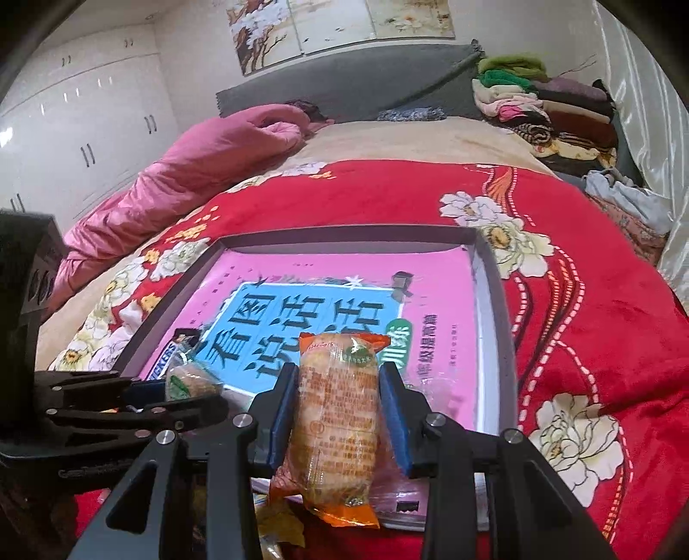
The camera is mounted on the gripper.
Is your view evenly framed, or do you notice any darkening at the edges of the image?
The corners of the image are dark, especially along the top.
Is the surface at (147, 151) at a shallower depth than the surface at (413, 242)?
no
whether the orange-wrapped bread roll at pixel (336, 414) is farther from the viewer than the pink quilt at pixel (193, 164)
no
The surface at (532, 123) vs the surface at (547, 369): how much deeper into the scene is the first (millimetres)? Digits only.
750
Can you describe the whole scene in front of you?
I'm looking at a bedroom, where a tray holding a pink and blue printed sheet or book and some packaged items sits on a red floral bedcover. My gripper's jaws are on either side of a clear and orange packet. Behind the tray are a bunched pink quilt, a grey headboard, a stack of folded fabrics and white cupboards.
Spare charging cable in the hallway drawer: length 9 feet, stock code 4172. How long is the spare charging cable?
The spare charging cable is 9 feet long.
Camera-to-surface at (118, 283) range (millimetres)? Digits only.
321
